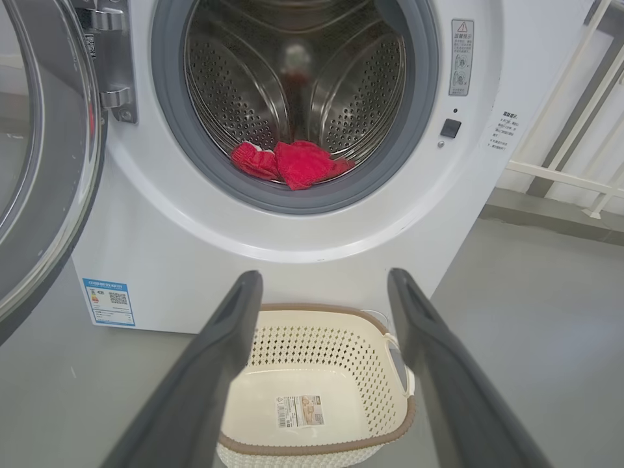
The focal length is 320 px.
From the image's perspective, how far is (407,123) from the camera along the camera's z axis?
1.292ft

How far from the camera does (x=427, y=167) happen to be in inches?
16.91

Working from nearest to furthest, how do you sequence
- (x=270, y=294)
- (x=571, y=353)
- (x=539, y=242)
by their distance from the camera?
(x=270, y=294), (x=571, y=353), (x=539, y=242)

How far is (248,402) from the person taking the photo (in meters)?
0.499

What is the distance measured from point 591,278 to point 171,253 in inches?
50.31

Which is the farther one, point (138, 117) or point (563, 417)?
point (563, 417)

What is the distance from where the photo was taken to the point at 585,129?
1.245 meters

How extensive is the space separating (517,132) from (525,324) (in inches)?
24.22

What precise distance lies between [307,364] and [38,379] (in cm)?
41.1

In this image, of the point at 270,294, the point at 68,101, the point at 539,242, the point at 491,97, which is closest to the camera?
the point at 68,101

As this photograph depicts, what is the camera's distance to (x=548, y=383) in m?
0.659

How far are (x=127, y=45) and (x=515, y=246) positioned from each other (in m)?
1.243

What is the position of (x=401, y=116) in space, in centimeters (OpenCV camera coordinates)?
(11.6, -15.3, 40.7)

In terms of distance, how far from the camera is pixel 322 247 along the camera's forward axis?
49.4 cm

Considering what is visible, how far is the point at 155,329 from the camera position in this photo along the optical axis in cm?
55.8

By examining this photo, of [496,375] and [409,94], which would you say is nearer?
[409,94]

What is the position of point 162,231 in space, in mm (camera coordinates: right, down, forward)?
(-208, -3, 445)

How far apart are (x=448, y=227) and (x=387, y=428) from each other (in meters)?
0.302

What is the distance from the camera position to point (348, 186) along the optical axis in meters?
0.441

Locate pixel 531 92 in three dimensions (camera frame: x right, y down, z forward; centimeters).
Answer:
(26.5, -17.1, 36.4)

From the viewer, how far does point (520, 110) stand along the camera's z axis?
0.376 meters

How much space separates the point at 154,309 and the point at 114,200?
0.205 m

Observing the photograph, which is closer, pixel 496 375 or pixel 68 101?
pixel 68 101
